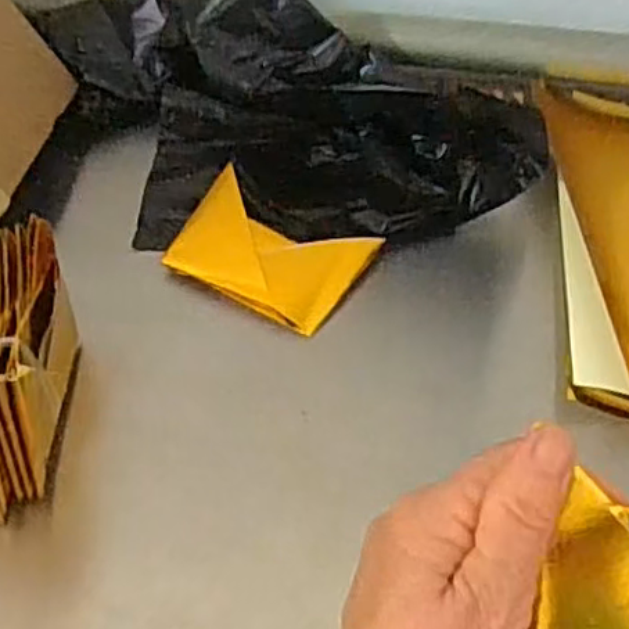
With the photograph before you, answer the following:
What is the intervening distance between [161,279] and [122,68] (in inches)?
6.41

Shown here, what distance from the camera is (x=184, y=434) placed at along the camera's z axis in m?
0.409

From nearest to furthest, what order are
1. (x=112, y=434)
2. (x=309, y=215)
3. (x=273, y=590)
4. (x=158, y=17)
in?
1. (x=273, y=590)
2. (x=112, y=434)
3. (x=309, y=215)
4. (x=158, y=17)

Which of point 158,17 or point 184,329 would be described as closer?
point 184,329

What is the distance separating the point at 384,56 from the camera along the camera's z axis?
20.72 inches

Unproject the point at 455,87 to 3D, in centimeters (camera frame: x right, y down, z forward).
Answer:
(8.1, -13.1, 50.7)

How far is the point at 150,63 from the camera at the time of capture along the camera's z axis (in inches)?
21.85

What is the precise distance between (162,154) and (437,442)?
0.839 feet

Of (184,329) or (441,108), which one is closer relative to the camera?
(184,329)

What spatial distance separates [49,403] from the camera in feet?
1.285

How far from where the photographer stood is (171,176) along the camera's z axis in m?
0.527

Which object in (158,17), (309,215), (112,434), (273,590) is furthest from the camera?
(158,17)

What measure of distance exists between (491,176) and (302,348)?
15.1 centimetres

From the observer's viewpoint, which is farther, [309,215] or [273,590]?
[309,215]

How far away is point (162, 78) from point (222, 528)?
30.6 cm

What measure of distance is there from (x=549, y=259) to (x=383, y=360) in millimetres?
111

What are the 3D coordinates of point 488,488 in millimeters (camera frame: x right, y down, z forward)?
(54, 54, 274)

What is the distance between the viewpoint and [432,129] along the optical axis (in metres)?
0.518

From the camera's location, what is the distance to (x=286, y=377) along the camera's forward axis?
16.82 inches

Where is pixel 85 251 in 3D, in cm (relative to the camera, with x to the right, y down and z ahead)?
(-12.8, -3.5, 49.3)

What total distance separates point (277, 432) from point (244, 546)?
0.194ft

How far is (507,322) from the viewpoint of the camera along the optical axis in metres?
0.455

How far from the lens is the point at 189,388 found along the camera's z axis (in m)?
0.425
